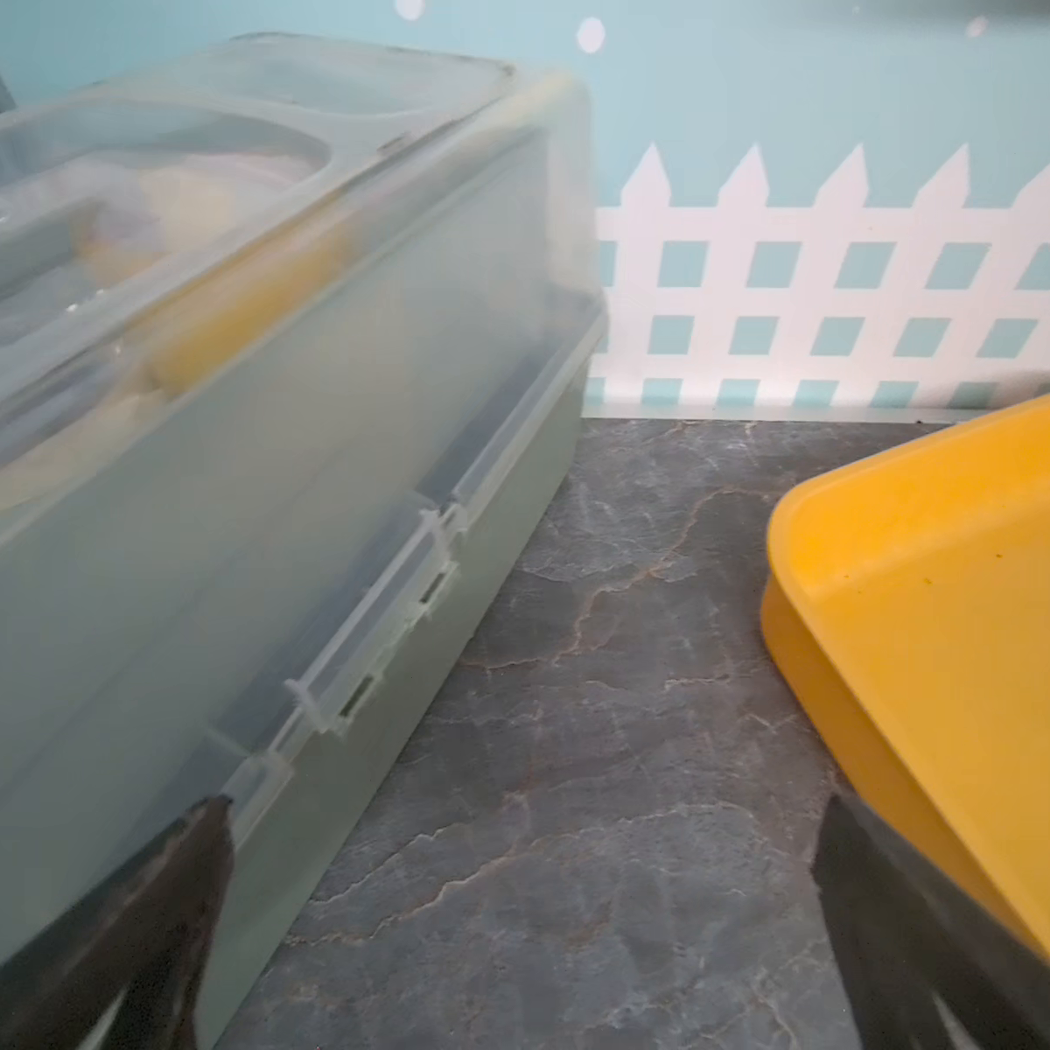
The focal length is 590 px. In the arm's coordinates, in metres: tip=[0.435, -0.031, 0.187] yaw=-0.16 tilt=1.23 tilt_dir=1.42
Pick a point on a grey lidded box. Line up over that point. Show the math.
Grey lidded box: pixel (38, 455)
Where the gripper would land: (538, 995)
Gap right in the image: about -0.084 m
Gap up in the image: about 0.050 m
Image right, in the arm's axes = (cos(yaw), sin(yaw)) = (cos(-0.16), sin(-0.16)) = (0.987, -0.159)
Image up, in the arm's axes = (-sin(yaw), cos(yaw)) = (0.159, 0.987)
Move = gap right * image right + gap up * image up = -0.084 * (0.987, -0.159) + 0.050 * (0.159, 0.987) = (-0.075, 0.063) m
Goal = tip + move = (0.435, -0.031) + (-0.075, 0.063) = (0.360, 0.032) m
Length of the move = sqrt((-0.075)^2 + 0.063^2) = 0.098 m
Already lined up (within 0.02 m)? 0.098 >= 0.02, so no
